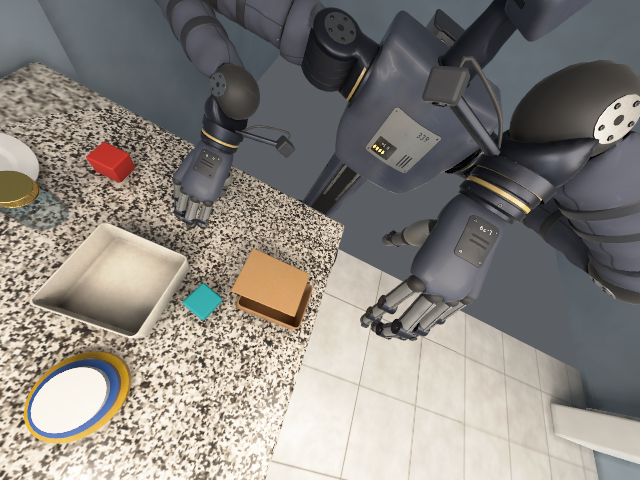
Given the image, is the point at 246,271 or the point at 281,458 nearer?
the point at 246,271

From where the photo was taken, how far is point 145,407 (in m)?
0.394

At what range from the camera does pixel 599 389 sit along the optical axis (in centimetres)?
220.4

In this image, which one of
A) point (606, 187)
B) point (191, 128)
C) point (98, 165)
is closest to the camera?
point (606, 187)

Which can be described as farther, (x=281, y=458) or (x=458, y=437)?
(x=458, y=437)

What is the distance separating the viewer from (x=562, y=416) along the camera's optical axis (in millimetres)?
1937

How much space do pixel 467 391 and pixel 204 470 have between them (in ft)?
6.673

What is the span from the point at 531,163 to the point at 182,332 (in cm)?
55.8

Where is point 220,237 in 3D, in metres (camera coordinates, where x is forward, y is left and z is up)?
(0.539, 0.230, 0.006)

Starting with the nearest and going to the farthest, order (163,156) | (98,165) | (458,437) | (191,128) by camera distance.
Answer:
1. (98,165)
2. (163,156)
3. (191,128)
4. (458,437)

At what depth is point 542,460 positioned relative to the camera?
1.808 metres

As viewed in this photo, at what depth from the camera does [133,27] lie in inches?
28.57

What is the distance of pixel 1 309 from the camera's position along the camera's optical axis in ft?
1.211

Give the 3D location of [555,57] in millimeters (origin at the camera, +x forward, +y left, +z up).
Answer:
(2267, -2289, 1774)

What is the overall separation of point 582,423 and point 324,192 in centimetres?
273.7

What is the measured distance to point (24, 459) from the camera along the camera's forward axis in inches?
12.94

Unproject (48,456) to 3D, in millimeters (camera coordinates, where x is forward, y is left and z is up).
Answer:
(338, 393, -313)

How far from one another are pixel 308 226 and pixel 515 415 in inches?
96.92

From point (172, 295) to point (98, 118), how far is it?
0.442 metres

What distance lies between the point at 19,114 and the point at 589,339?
411.0 cm

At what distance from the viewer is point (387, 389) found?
4.996ft

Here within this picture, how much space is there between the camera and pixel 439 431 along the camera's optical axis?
5.124 feet

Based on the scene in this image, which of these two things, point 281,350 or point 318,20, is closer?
point 318,20
